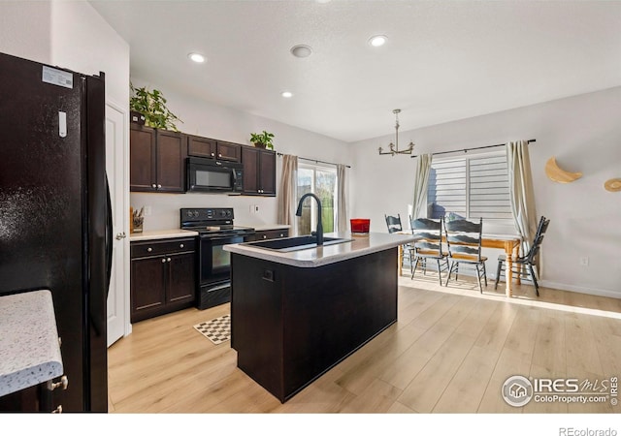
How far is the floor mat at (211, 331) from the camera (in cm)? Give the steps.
Edges: (193, 327), (229, 316)
Real span ~ 37.1 cm
Apparent span = sqrt((229 - 193)**2 + (327 - 316)**2) = 38 px
Focal length ~ 280 px
Distance = focal length * real span / apparent span = 280 * 37.1 / 38 = 273.4 cm
